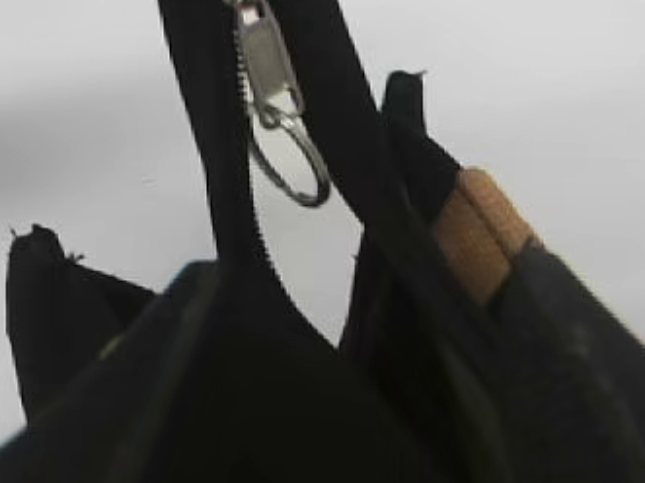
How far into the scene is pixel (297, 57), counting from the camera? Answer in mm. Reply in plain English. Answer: The distance between the camera and pixel (297, 57) comes out to 184 mm.
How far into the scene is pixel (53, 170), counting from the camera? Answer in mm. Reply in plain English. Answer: The distance between the camera and pixel (53, 170) comes out to 481 mm.
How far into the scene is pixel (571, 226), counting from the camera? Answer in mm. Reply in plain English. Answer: The distance between the camera and pixel (571, 226) comes out to 454 mm.
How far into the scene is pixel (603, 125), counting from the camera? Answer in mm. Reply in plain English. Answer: The distance between the camera and pixel (603, 125) comes out to 492 mm.
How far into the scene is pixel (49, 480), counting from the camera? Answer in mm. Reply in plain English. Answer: The distance between the camera and pixel (49, 480) comes out to 76 mm.
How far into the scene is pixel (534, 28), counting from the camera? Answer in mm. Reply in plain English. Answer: The distance between the camera and pixel (534, 28) comes out to 540 mm.
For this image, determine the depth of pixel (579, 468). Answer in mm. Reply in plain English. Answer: From the lens, pixel (579, 468) is about 90 mm away.
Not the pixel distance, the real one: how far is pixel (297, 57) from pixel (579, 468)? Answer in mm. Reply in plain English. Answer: The segment joining pixel (297, 57) and pixel (579, 468) has a length of 114 mm.
